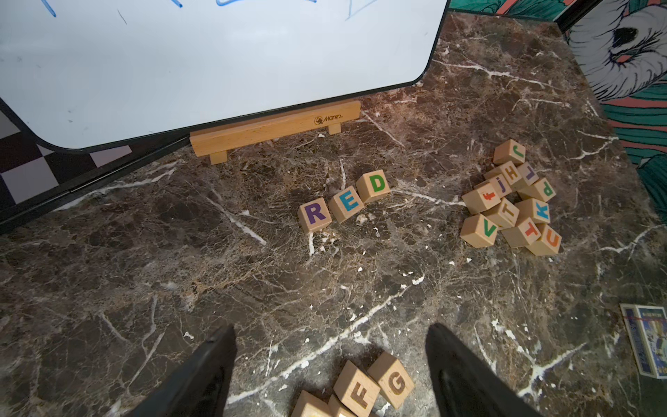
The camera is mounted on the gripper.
Question: Say whether the surface at column 486, row 185 is located less than 14 cm from the camera that shot this. Answer yes or no.
Answer: No

Question: Given the surface at column 428, row 356 and the surface at column 326, row 102, return the one closer to the camera.
Answer: The surface at column 428, row 356

Question: Please determine how far apart the surface at column 227, row 16 and the surface at column 145, row 81 are. Report lengths in cm.
Answer: ~8.5 cm

Question: what's the real distance the surface at column 252, row 264 to the surface at column 326, row 102
Report lengths in cm.
Answer: ~19.8 cm

Question: Say which is nearer to the lens: the surface at column 227, row 16 or the surface at column 363, row 38.
Answer: The surface at column 227, row 16

